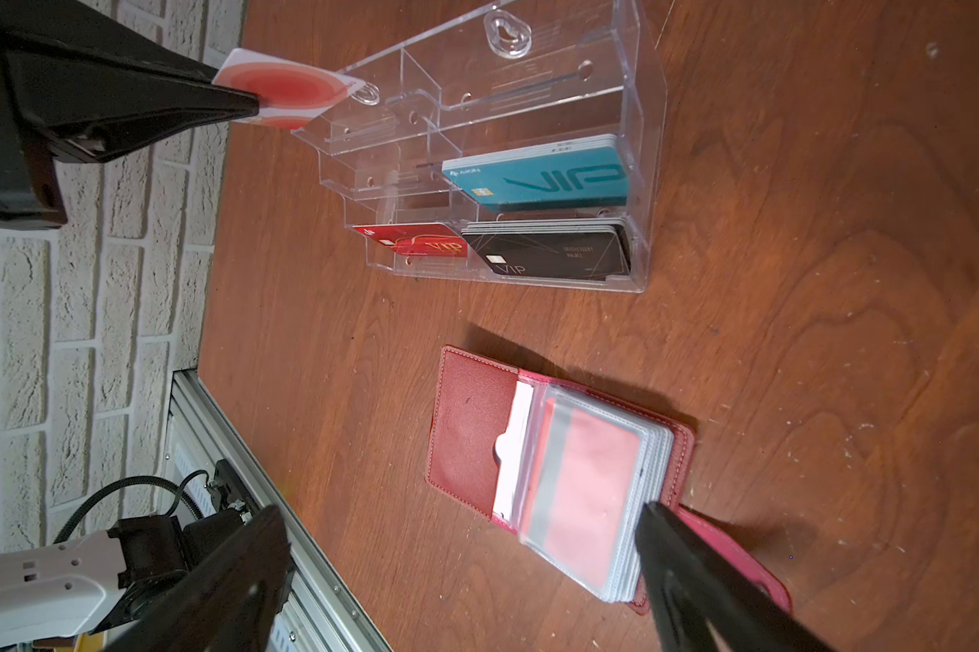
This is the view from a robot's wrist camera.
**in my own camera frame should I move up or down so I'm pointing straight at the red VIP card at (411,238)**
up

**Is the teal VIP card at (569,174) less than 8 cm from the gripper's fingertips? True or false?**
false

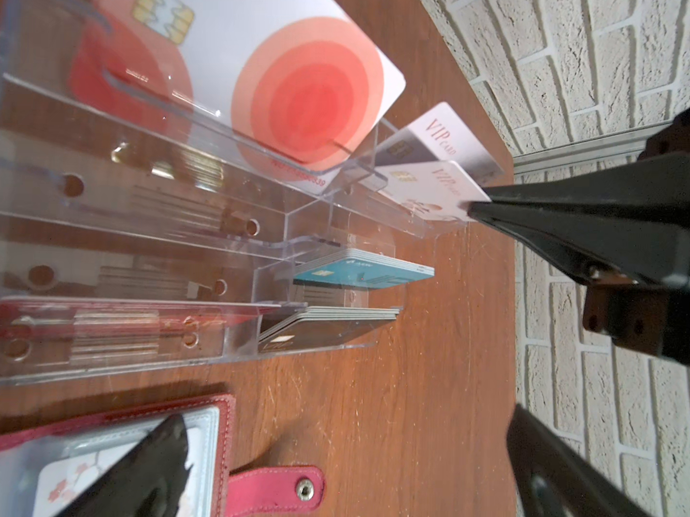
**in my own camera frame should I move up or down so I'm pointing straight at the white VIP card at (433,188)**
up

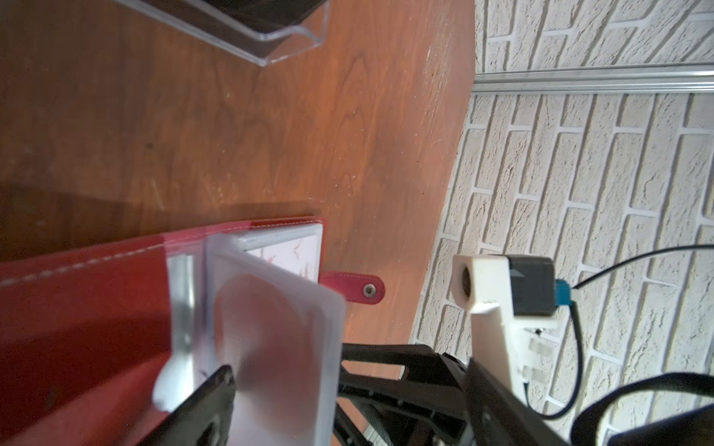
**in my own camera frame should I move up or down so I'm pointing straight at the red cover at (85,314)**
up

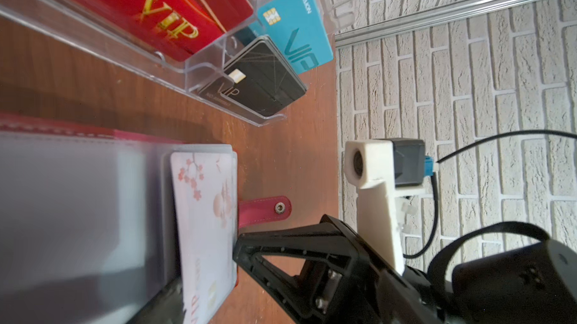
**in my own camera frame should I move up or down so I'm pointing straight at the teal VIP card at (291,18)**
up

